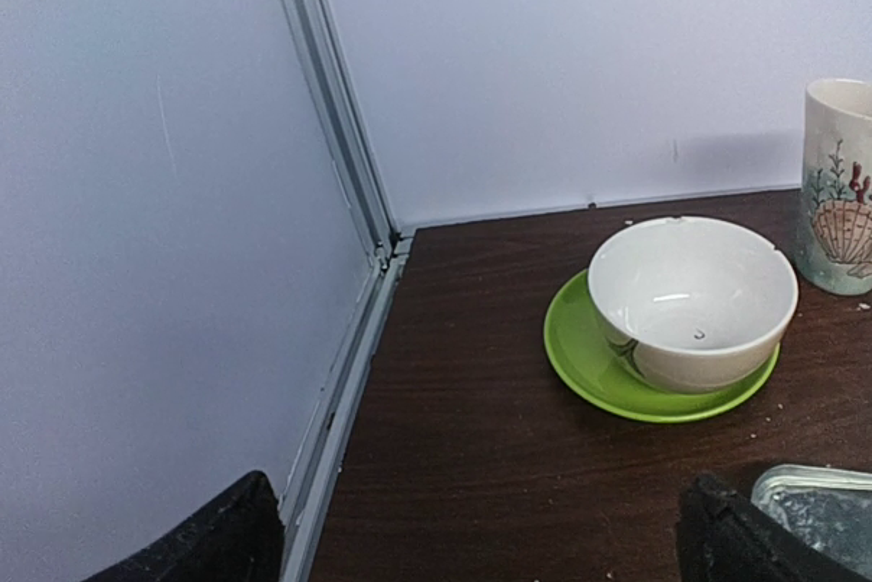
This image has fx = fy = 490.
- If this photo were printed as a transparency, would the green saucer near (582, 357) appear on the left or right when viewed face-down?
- Left
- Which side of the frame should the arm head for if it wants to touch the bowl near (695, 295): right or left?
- Right
